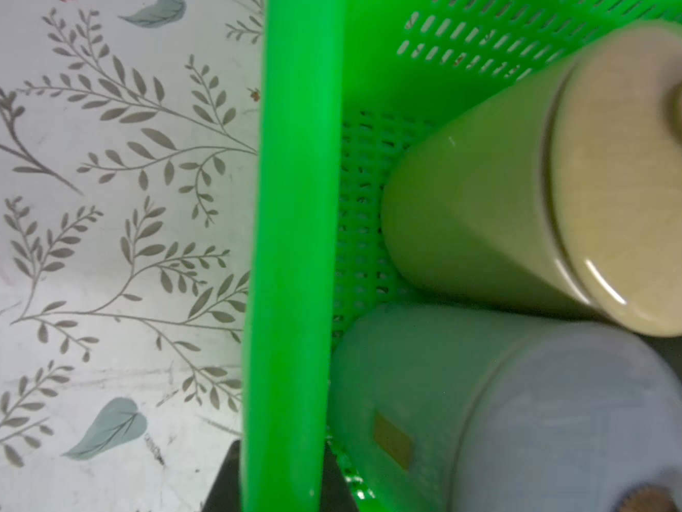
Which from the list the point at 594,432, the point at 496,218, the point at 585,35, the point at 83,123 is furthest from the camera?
the point at 585,35

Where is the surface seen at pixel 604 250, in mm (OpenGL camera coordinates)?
(57, 1, -87)

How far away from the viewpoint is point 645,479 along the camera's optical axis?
8.0 centimetres

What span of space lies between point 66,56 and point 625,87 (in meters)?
0.178

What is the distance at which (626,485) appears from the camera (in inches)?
3.11

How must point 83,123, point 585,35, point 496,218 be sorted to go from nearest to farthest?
point 496,218
point 83,123
point 585,35

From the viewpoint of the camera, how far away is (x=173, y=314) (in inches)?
5.29

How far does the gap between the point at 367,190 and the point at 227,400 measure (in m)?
0.105

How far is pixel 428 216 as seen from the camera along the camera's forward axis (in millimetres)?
129

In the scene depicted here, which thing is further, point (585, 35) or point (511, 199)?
point (585, 35)

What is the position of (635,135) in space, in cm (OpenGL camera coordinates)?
(6.3, 2.5, -8.7)

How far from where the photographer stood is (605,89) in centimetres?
9.0

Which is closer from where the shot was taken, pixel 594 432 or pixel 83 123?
pixel 594 432

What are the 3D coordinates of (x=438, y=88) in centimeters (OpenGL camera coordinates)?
(4.0, 6.7, -15.8)

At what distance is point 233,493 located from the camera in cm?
6.7

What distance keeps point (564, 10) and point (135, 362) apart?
20.0 centimetres

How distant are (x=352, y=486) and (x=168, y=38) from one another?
0.186 metres

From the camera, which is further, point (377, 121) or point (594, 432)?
point (377, 121)

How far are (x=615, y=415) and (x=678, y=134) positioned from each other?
58 mm

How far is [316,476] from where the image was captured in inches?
2.18

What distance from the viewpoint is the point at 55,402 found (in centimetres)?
11.8

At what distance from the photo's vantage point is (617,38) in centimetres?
9.3

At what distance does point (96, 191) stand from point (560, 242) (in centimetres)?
15.4
